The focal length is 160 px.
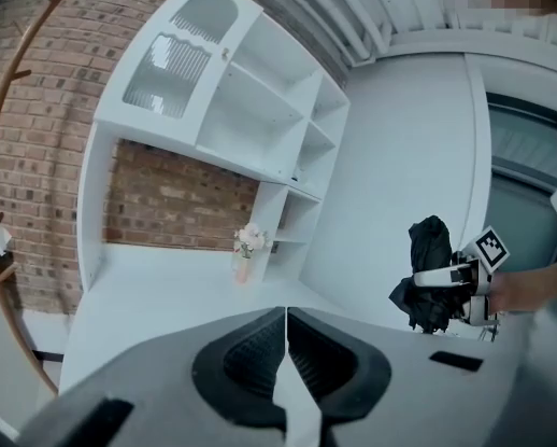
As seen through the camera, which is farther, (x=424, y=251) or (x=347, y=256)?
(x=347, y=256)

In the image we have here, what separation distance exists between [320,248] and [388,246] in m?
0.476

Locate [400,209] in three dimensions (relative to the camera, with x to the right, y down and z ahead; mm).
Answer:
(721, -88, 827)

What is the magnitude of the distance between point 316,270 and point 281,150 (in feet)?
2.870

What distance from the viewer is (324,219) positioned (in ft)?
3.924

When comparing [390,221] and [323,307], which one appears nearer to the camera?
[323,307]

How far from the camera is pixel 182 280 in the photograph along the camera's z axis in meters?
0.595

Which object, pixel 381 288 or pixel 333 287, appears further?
pixel 333 287

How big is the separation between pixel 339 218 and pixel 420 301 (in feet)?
3.048

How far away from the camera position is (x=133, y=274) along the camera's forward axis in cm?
50.3

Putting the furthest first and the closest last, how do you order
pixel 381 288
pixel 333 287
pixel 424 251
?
pixel 333 287
pixel 381 288
pixel 424 251

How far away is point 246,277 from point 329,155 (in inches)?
31.26

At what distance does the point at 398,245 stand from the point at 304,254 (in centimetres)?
55.8

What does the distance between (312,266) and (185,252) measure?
0.885m

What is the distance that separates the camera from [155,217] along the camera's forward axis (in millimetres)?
653

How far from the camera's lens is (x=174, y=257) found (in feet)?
2.225

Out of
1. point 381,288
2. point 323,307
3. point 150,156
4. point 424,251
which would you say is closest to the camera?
point 424,251

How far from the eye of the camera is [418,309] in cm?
21.6

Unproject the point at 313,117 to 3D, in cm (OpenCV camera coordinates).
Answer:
(23.2, -71.6, 98.4)

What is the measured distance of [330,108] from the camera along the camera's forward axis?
2.930 feet

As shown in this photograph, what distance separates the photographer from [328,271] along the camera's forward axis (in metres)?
1.108

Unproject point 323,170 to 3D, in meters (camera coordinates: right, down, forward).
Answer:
(0.253, -0.302, 0.888)

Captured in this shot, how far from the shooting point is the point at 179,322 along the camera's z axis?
1.293 ft
